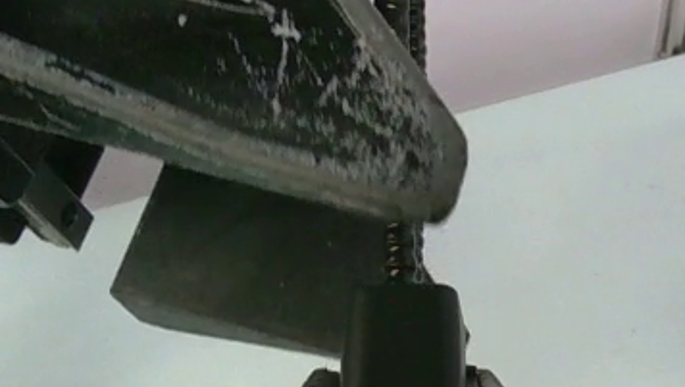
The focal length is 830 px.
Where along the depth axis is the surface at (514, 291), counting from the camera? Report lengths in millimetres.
The surface at (514, 291) is at a depth of 538 mm.
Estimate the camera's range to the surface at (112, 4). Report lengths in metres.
Measured from the camera, the surface at (112, 4) is 0.110 m away.
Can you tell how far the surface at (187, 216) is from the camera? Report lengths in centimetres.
From where the picture was taken, the surface at (187, 216) is about 18.7 cm away.
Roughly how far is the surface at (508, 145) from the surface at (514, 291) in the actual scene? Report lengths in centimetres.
distance from the surface at (508, 145) to the surface at (514, 291) is roughly 17.8 cm
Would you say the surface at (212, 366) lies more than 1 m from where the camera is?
No
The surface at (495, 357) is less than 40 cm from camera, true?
No
